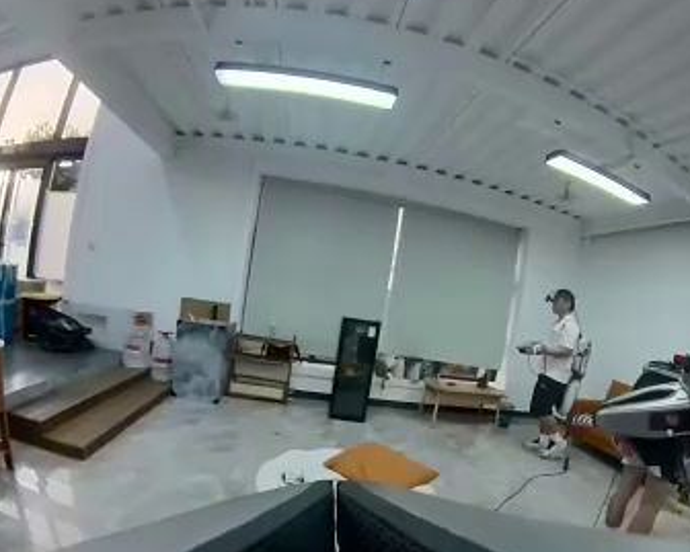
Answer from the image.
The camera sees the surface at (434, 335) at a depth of 3.7 m.
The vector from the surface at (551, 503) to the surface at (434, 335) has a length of 2.3 m.
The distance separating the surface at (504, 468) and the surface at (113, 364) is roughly 3.8 m.
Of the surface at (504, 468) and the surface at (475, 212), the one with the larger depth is the surface at (475, 212).
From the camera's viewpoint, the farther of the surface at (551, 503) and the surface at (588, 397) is the surface at (588, 397).
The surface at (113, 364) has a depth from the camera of 2.6 m.
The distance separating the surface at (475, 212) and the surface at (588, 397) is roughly 2.9 m.
